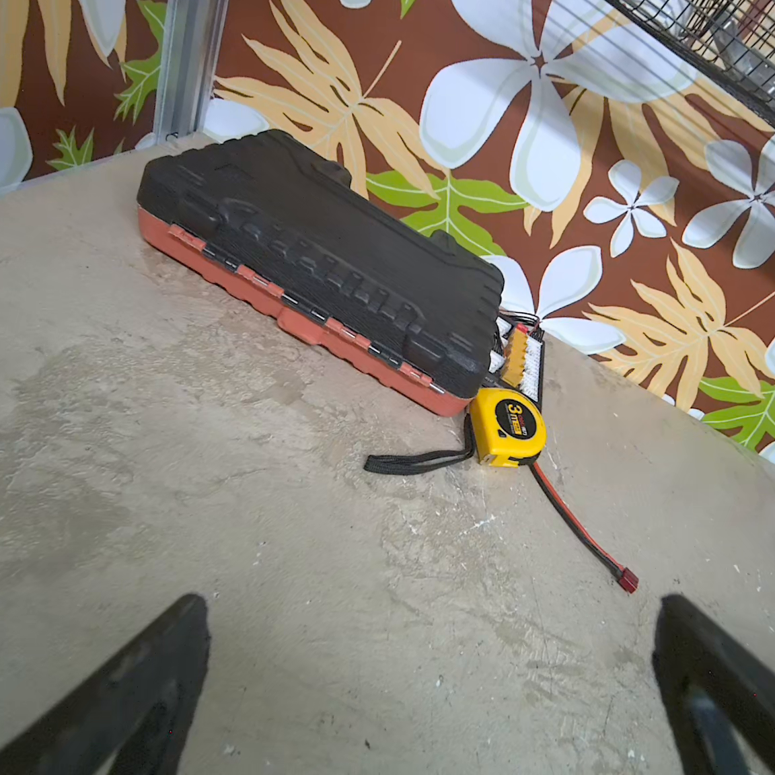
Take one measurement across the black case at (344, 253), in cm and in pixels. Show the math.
True size ≈ 25.9 cm
Edge pixels: (183, 153), (493, 345)
Apparent size = √((493 − 183)² + (345 − 153)²) = 365 px
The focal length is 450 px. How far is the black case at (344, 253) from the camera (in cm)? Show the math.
Distance from the camera = focal length × true size / apparent size = 450 × 25.9 / 365 = 31.9 cm
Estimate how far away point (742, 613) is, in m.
0.36
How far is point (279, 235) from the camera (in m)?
0.31
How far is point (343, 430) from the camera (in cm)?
29.5
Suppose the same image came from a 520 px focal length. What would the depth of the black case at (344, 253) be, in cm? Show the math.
Distance from the camera = focal length × true size / apparent size = 520 × 25.9 / 365 = 36.9 cm
